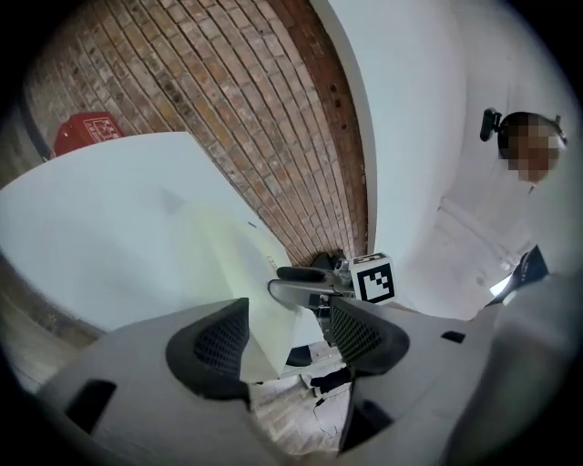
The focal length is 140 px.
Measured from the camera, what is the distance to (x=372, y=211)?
0.908m

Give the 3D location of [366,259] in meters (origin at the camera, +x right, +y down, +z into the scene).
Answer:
(0.119, 0.045, 0.200)

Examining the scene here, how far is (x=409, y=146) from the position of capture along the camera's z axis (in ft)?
1.959

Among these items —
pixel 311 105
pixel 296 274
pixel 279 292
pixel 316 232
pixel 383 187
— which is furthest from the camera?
pixel 316 232

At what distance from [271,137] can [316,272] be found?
553 millimetres

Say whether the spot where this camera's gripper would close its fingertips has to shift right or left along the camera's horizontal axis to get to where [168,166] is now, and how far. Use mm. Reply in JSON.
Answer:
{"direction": "left", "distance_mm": 255}

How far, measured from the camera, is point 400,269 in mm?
2416

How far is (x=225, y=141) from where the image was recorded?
45.5 centimetres

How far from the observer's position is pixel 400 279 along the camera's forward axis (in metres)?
2.392

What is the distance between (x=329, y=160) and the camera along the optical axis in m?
0.663

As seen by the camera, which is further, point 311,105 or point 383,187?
point 383,187

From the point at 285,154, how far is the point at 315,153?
0.155 m

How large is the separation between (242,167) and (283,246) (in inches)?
22.17

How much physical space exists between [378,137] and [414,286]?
315.4cm

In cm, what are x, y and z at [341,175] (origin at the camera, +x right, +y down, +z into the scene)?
(28.8, -32.8, 74.1)

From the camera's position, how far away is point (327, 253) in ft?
3.784

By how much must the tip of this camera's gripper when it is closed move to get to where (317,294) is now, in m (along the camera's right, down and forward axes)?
(0.028, 0.034, 0.069)

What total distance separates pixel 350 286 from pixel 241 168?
0.588 meters

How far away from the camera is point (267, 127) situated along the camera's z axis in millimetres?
479

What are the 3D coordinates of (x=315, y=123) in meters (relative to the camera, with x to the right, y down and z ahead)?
(0.109, -0.491, 0.524)

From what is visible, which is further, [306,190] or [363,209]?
[363,209]

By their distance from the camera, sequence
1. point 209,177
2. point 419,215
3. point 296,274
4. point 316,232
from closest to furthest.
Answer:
point 296,274, point 209,177, point 316,232, point 419,215

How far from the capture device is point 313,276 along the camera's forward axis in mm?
256

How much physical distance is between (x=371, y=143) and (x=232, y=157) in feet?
2.106

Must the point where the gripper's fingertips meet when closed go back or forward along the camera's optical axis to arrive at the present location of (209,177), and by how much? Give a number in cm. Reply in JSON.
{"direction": "forward", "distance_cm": 28.7}

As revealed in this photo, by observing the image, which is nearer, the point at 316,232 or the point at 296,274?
the point at 296,274

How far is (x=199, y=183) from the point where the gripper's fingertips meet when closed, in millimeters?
371
